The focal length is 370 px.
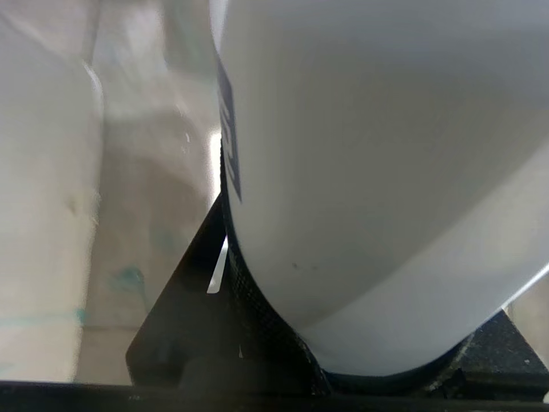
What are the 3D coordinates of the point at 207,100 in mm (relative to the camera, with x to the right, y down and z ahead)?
(-68, -106, 373)

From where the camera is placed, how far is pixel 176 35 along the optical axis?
15.14 inches

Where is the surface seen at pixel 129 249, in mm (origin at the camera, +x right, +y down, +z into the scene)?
(-126, 38, 322)

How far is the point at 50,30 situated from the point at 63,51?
0.088ft

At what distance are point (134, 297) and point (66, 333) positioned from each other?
54mm

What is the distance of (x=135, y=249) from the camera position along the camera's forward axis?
1.060 feet

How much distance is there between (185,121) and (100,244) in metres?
0.139

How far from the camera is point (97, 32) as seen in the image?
1.215 feet

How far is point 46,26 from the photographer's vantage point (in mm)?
359

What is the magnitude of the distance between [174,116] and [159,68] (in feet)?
0.178

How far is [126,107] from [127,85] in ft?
0.079

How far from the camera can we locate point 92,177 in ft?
1.078

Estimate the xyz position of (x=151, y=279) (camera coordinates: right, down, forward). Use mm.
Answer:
(-106, 63, 319)

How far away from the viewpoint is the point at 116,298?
31.0 cm

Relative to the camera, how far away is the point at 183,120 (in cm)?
36.4

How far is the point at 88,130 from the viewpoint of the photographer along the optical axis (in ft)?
1.115

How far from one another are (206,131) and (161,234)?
4.34 inches

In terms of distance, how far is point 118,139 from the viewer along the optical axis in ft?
1.140
